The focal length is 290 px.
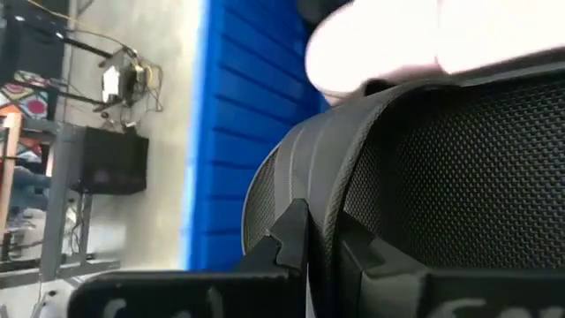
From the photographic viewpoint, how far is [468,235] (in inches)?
4.50

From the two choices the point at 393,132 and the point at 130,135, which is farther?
the point at 130,135

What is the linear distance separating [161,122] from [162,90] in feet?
0.915

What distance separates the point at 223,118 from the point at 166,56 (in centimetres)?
255.7

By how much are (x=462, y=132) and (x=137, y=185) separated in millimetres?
2678

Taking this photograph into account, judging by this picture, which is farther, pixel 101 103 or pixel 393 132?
pixel 101 103

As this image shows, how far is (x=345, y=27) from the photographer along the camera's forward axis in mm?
270

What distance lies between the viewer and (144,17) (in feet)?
9.214

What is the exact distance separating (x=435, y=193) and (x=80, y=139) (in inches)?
103.73

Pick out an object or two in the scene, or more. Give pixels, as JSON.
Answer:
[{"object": "black mesh strap", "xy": [459, 177]}]

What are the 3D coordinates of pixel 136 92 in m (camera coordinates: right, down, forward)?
(-1.416, -0.662, 2.709)

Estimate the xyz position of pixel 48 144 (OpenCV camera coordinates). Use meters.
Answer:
(-1.991, -0.147, 2.386)

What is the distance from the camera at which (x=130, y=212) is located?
257.1cm

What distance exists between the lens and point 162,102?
2420 millimetres

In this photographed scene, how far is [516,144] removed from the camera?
0.349 ft

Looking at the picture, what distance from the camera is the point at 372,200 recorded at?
0.134 meters

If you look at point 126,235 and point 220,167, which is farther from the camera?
point 126,235

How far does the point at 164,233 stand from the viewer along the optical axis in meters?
2.198
